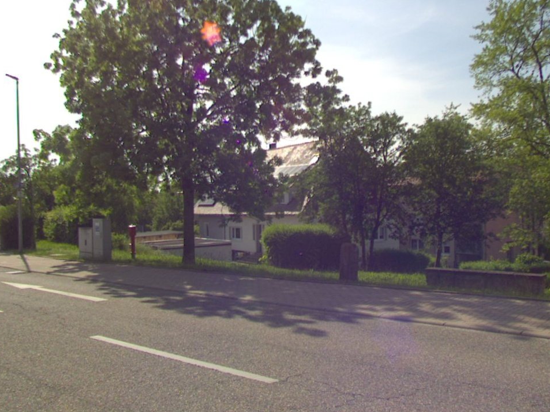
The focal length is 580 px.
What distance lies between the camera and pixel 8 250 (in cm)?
2824

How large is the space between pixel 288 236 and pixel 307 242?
2.80ft

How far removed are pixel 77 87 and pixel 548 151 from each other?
27.0 metres

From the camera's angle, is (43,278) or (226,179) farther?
(226,179)

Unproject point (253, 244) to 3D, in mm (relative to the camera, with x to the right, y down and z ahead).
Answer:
(-2001, 3408, 52126)

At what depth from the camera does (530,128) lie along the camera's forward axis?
109 feet

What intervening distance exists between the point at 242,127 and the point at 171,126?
8.35 ft

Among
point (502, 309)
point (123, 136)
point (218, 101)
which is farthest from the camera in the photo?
point (218, 101)

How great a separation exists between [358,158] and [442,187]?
4.18 meters

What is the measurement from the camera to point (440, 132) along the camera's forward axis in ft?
95.6

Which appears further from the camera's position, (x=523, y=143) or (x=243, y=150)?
(x=523, y=143)

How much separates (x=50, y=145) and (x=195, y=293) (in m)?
11.7

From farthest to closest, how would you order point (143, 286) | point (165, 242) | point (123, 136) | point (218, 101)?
point (165, 242) → point (218, 101) → point (123, 136) → point (143, 286)

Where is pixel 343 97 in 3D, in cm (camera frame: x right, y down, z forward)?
(243, -379, 2063)

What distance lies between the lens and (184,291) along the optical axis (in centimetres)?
1156

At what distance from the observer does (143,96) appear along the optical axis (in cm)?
1850

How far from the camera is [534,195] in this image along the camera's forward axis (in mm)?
29228

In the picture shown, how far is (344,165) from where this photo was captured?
28004 millimetres

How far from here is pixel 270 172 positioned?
17838mm

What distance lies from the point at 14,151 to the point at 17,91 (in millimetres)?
6524

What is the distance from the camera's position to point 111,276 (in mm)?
14849

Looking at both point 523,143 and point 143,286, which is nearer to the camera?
point 143,286

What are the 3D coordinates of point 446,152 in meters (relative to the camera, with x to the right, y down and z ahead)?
(8.16, -2.48, 27.44)
